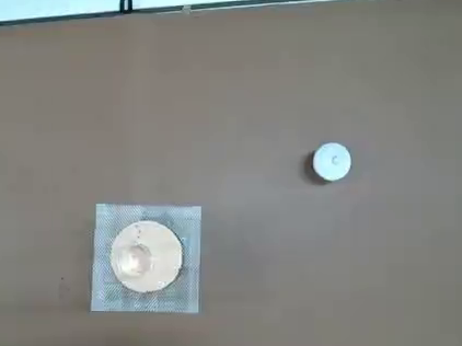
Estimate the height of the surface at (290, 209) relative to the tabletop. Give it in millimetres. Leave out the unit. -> 0
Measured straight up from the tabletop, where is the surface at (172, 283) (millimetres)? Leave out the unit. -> 122
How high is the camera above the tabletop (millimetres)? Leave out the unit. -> 618
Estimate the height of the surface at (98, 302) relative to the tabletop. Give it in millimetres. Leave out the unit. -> 122
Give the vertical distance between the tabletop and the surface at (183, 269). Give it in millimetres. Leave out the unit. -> 121
